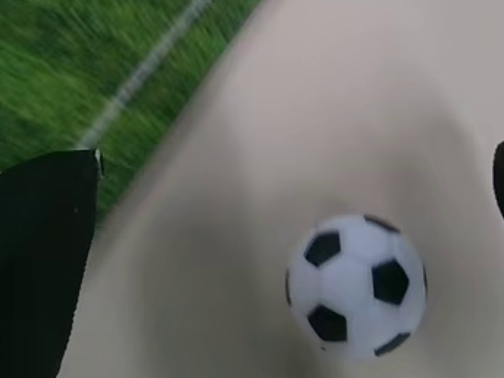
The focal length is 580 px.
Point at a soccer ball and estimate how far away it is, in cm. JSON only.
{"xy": [357, 286], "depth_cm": 9.6}
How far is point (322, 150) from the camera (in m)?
0.122
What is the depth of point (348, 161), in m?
0.120
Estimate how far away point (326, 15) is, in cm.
13.8
